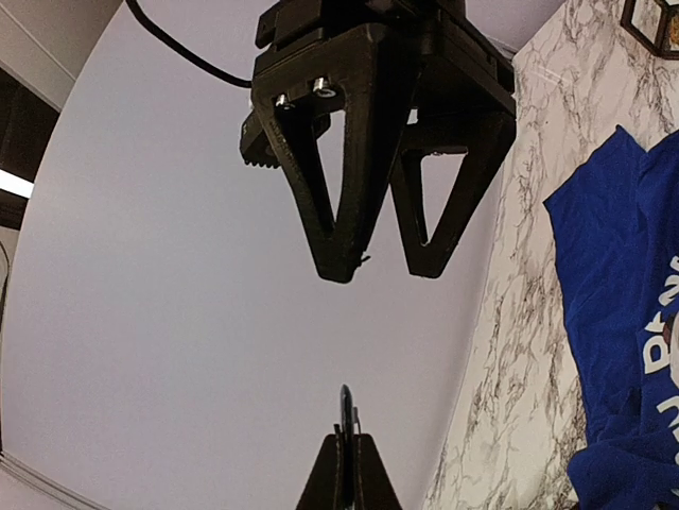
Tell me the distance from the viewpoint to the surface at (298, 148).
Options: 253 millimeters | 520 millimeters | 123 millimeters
123 millimeters

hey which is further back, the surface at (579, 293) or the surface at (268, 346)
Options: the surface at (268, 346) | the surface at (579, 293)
the surface at (268, 346)

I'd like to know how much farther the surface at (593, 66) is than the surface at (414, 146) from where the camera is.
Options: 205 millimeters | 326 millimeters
205 millimeters

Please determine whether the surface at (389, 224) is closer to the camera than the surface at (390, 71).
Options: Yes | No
No

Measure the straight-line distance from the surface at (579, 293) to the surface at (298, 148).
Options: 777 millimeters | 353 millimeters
353 millimeters

